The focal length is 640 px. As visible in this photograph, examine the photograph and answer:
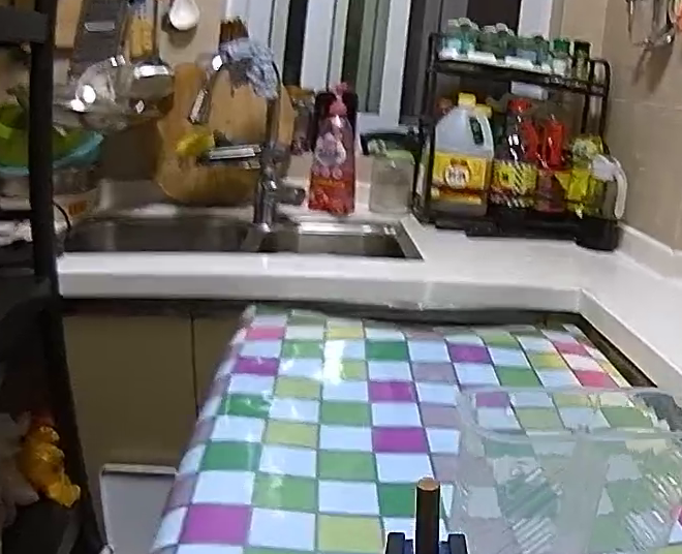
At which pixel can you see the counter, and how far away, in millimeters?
[324, 434], 574 millimeters

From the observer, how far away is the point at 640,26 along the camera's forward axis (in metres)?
1.166

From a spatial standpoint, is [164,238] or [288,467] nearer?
[288,467]

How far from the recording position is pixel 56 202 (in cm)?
122.2

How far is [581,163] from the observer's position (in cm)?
130.3

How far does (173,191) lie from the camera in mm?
1365

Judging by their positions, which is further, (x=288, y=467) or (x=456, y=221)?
(x=456, y=221)

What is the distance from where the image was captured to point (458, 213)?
1.295 meters

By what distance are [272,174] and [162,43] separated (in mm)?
417

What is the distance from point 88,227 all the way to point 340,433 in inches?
36.87

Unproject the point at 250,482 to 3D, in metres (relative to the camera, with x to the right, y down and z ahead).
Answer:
(-0.075, 0.162, 0.489)

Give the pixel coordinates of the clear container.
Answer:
(578, 506)

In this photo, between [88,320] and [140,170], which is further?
[140,170]

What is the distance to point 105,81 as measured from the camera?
1.297 m

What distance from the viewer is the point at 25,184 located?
118.2 cm

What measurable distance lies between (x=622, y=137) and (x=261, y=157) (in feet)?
2.462

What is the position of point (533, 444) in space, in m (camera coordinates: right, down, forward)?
(0.098, 0.085, 0.307)

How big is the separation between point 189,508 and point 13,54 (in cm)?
132.1

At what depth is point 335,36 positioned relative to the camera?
147.1 centimetres
